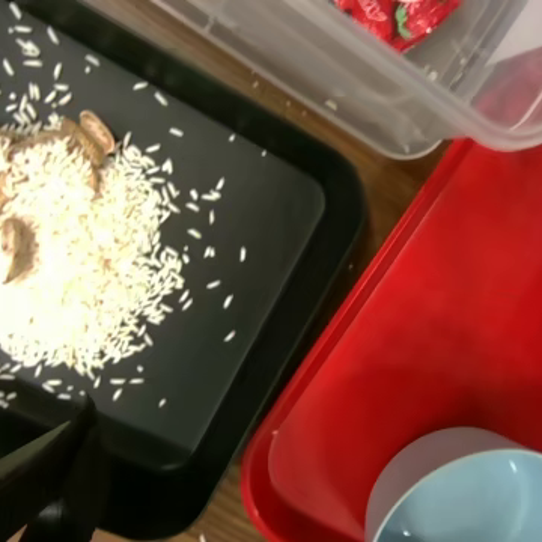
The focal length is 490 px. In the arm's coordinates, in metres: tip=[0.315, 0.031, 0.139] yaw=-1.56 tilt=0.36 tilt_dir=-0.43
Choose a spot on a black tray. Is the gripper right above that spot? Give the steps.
Black tray: pixel (292, 213)
Where the gripper would land: (280, 304)
Offset right in the picture ≈ 0.005 m
Offset up in the picture ≈ 0.043 m
Picture right, in the arm's axes = (cos(yaw), sin(yaw)) = (cos(-1.56), sin(-1.56)) = (0.011, -1.000)
Picture up, in the arm's axes = (-sin(yaw), cos(yaw)) = (1.000, 0.011)
Move = offset right × picture right + offset up × picture up = 0.005 × (0.011, -1.000) + 0.043 × (1.000, 0.011) = (0.043, -0.005) m
New position = tip + move = (0.315, 0.031) + (0.043, -0.005) = (0.358, 0.026) m
Length of the move = √(0.043² + (-0.005)²) = 0.043 m
Lined up (within 0.02 m)? 0.043 ≥ 0.02, so no
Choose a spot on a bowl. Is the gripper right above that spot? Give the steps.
Bowl: pixel (459, 491)
Where the gripper would land: (280, 304)
Offset right in the picture ≈ 0.100 m
Offset up in the picture ≈ -0.111 m
Picture right, in the arm's axes = (cos(yaw), sin(yaw)) = (cos(-1.56), sin(-1.56)) = (0.011, -1.000)
Picture up, in the arm's axes = (-sin(yaw), cos(yaw)) = (1.000, 0.011)
Move = offset right × picture right + offset up × picture up = 0.100 × (0.011, -1.000) + (-0.111) × (1.000, 0.011) = (-0.110, -0.101) m
New position = tip + move = (0.315, 0.031) + (-0.110, -0.101) = (0.205, -0.070) m
Length of the move = √((-0.110)² + (-0.101)²) = 0.149 m
Lined up (within 0.02 m)? 0.149 ≥ 0.02, so no
